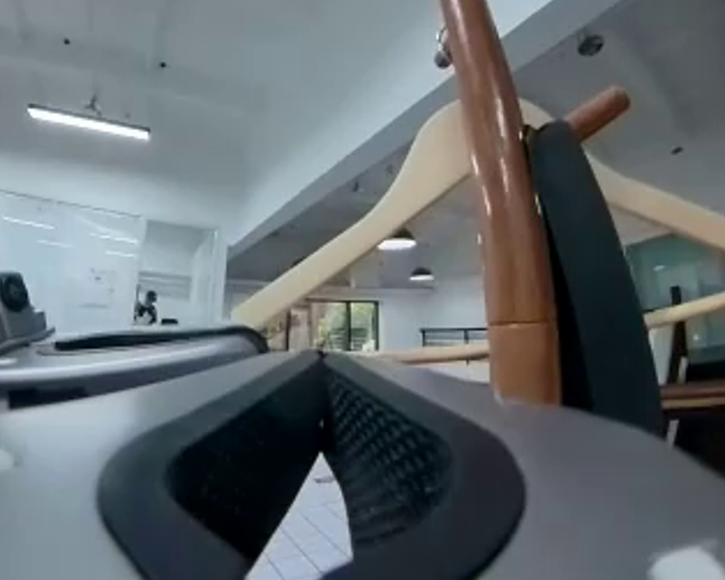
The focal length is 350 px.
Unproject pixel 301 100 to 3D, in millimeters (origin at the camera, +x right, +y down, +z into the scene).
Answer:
(-503, -1564, 2563)

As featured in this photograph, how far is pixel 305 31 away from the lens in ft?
7.645

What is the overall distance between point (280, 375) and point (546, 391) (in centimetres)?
11.5

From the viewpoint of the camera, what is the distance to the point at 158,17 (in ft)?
6.569

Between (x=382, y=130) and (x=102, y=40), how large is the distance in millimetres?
2970

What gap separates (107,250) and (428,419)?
4.232 meters

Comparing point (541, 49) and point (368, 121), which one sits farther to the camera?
point (368, 121)

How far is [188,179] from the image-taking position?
378.5 centimetres

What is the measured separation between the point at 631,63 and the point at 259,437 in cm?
390.3

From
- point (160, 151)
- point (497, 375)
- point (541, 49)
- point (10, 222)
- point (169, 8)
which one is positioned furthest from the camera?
point (160, 151)

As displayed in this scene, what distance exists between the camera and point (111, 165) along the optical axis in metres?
3.252

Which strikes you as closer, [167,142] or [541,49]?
[541,49]

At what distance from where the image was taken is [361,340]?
7331mm

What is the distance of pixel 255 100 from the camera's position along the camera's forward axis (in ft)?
10.529

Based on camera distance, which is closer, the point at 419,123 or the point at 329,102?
the point at 419,123

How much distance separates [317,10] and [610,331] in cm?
299.2

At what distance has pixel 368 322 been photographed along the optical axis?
7.390 metres

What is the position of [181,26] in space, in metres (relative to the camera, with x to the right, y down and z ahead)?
(-1.565, -2.179, 2.143)

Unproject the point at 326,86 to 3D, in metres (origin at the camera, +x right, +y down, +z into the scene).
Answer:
(-0.240, -1.434, 2.168)

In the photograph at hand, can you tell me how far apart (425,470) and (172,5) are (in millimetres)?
3296

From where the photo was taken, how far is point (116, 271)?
3306 millimetres

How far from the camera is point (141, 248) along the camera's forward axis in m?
3.467

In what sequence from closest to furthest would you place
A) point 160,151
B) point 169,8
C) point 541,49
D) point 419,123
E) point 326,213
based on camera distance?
point 541,49 → point 419,123 → point 169,8 → point 160,151 → point 326,213
